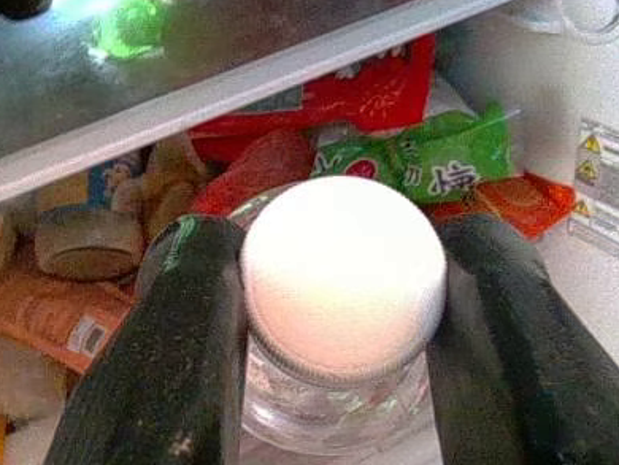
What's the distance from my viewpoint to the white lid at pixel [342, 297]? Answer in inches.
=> 3.3 inches.
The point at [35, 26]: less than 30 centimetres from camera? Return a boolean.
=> False
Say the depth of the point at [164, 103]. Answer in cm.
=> 37.3 centimetres.
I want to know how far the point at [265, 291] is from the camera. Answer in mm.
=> 86 millimetres.
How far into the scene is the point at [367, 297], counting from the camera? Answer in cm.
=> 8.5 centimetres.
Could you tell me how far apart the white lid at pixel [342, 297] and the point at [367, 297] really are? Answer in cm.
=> 0.3 centimetres.
